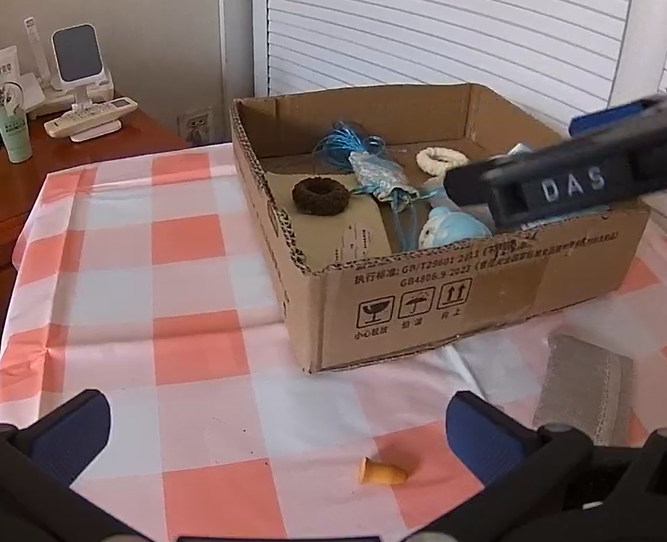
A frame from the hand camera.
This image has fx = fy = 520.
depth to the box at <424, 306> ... 28.7 cm
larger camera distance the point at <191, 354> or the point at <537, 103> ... The point at <537, 103>
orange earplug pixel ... <382, 475>
